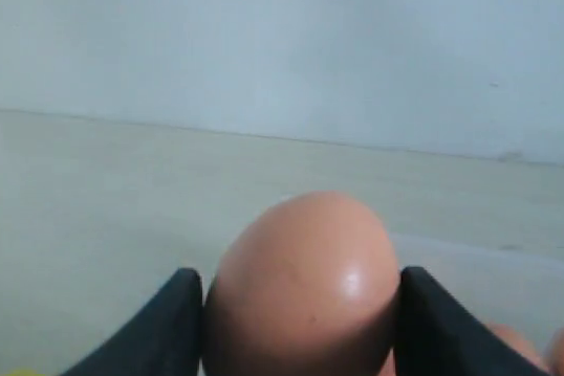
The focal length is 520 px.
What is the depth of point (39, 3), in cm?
66.1
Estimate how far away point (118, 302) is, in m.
0.352
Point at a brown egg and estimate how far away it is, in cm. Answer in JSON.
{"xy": [301, 304], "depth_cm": 9.9}
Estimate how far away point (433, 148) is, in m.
0.486
